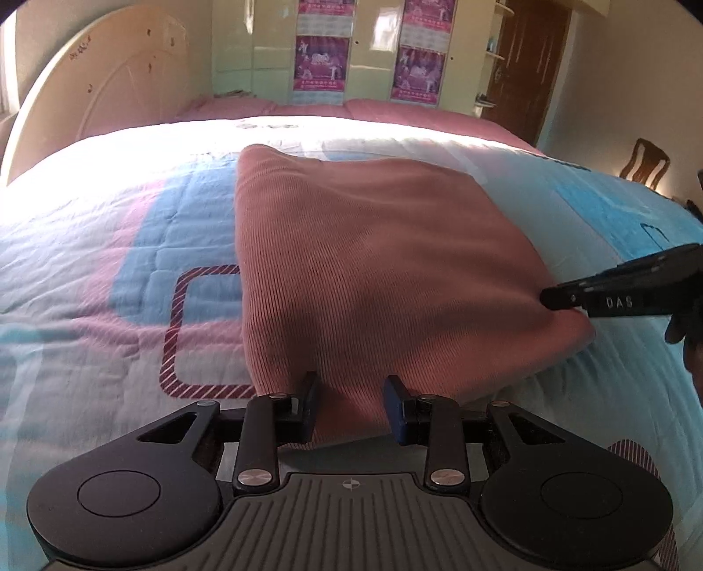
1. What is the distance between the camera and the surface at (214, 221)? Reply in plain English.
Measured from the camera, the surface at (214, 221) is 9.3 inches away.
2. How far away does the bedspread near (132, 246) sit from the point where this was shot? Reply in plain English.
The bedspread near (132, 246) appears at a camera distance of 7.9 inches.
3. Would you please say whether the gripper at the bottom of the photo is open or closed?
It is open.
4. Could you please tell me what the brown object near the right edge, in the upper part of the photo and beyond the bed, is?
It is a wooden chair.
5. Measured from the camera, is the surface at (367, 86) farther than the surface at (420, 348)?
yes
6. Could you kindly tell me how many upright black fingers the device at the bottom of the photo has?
Two fingers.
